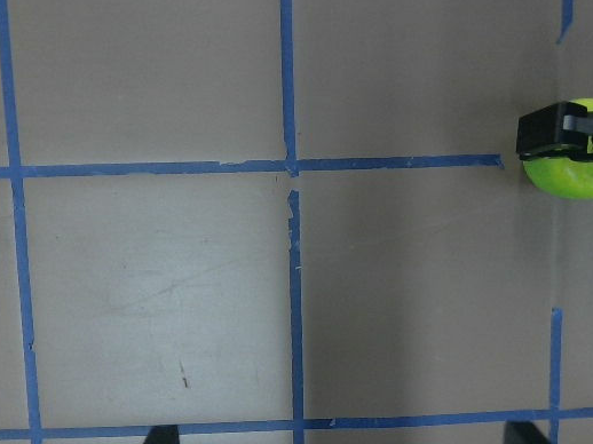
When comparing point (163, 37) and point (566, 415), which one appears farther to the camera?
point (566, 415)

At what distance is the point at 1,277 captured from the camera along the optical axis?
0.47 m

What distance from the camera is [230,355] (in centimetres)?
48.0

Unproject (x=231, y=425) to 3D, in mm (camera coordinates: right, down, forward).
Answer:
(-60, 188, 484)

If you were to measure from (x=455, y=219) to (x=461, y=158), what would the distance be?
2.12 inches

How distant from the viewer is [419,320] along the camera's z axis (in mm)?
482

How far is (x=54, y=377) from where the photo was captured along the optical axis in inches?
18.79

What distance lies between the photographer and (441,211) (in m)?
0.47

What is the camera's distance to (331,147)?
47.0 centimetres

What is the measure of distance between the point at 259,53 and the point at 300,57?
3.6 centimetres

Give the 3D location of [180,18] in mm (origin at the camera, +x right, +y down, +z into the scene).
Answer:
(-99, -173, 460)

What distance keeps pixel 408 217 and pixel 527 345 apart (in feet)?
0.54

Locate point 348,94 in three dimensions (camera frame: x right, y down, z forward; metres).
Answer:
(0.045, -0.111, 0.467)

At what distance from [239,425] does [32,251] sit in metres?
0.24

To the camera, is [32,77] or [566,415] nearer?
[32,77]

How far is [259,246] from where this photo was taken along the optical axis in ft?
1.56

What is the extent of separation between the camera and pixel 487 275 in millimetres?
481

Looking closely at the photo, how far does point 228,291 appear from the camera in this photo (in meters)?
0.48

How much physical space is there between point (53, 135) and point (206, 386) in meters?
0.26

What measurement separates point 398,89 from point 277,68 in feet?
0.35
